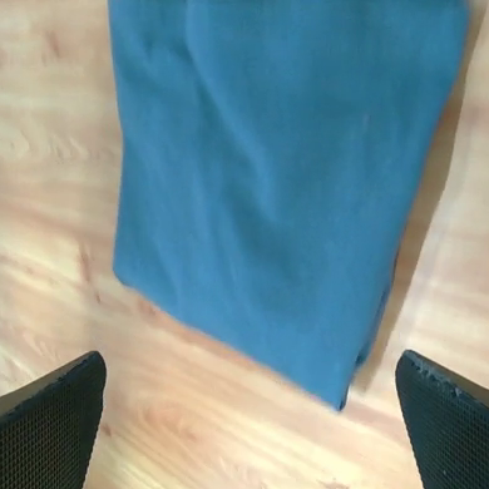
How far off is the cloth @ (278, 119) from the hand's fingertips (centimeters)?
14.0 cm.
